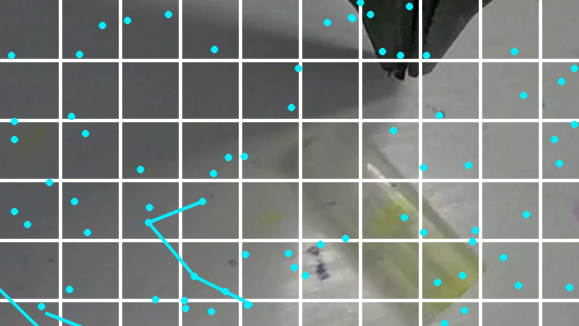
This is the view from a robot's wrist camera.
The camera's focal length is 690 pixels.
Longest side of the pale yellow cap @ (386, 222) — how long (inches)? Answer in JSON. {"answer_in": 1.7}
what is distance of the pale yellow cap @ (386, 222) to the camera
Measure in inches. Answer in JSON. {"answer_in": 5.3}
